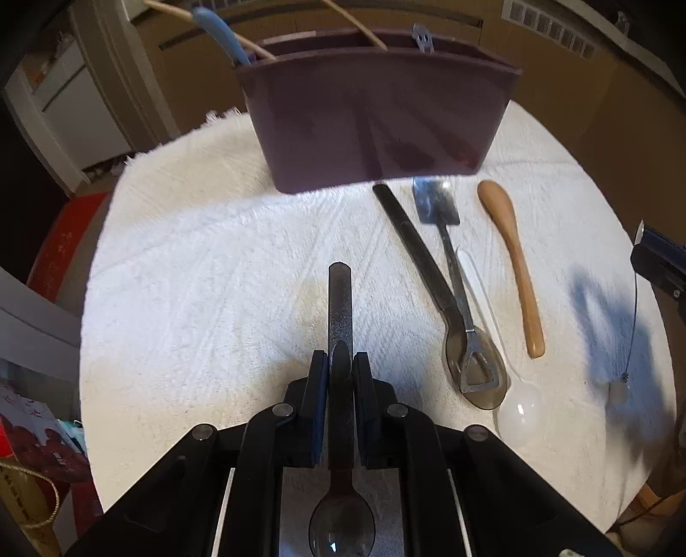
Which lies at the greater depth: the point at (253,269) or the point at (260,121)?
The point at (253,269)

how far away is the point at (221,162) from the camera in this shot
21.1 cm

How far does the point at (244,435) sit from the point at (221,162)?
23.5 cm

